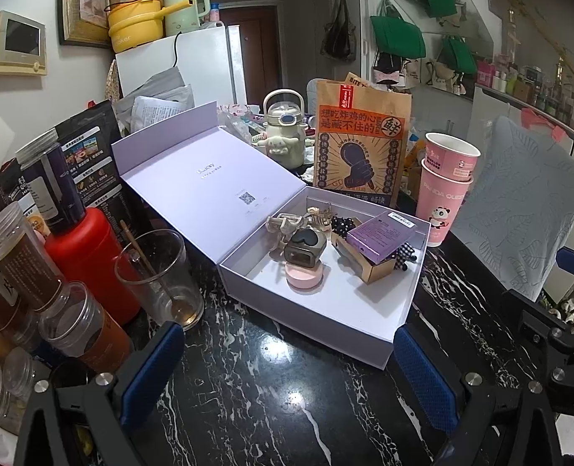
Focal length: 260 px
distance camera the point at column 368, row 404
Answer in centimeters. That's 21.2cm.
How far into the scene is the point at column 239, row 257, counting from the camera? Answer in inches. Roughly 13.2in from the viewpoint.
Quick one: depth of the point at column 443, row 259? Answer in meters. I'd estimate 0.367m.
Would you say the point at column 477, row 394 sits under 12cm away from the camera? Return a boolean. true
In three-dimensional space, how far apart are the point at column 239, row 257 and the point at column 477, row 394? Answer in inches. Straight line: 12.2in.
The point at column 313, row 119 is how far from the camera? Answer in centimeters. Close to 86.6cm.
